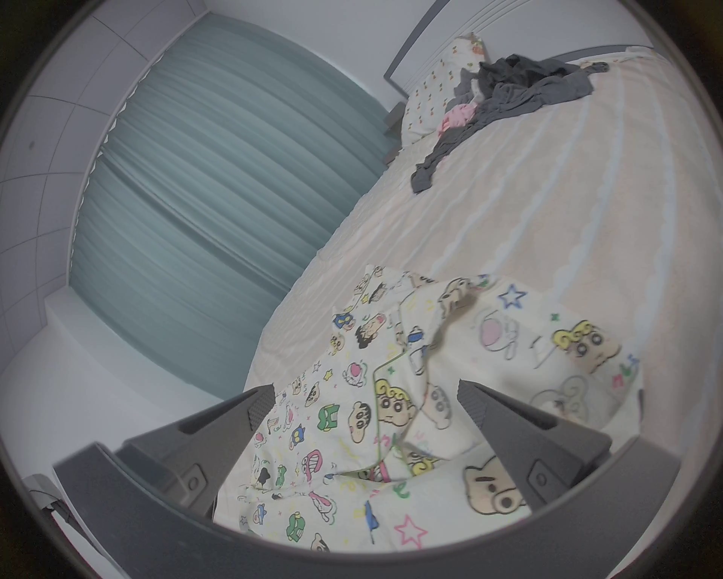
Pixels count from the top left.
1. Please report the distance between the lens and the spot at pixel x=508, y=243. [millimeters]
185 mm
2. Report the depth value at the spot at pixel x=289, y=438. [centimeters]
30.1 cm
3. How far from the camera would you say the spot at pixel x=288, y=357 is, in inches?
21.8 in
